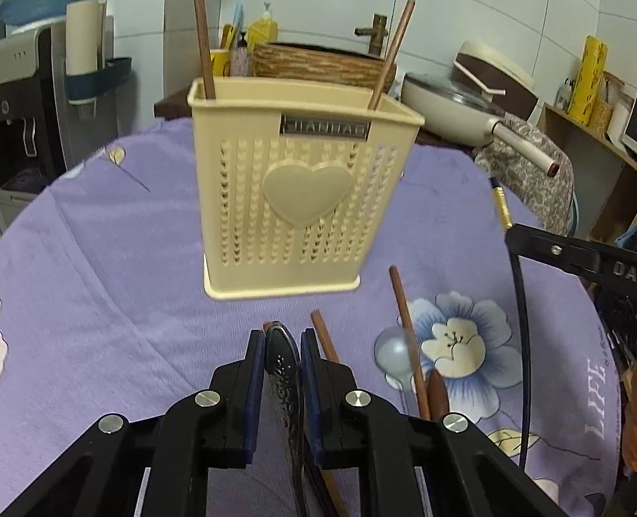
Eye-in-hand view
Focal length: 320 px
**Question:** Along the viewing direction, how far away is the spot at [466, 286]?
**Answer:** 0.301 m.

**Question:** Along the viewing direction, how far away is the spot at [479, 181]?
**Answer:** 0.494 m.

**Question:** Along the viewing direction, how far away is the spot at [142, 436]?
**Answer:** 0.063 m.

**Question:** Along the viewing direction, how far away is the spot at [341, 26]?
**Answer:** 0.860 m.

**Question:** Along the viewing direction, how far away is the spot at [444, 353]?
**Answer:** 0.238 m.

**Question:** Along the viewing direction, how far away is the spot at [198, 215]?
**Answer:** 0.309 m.

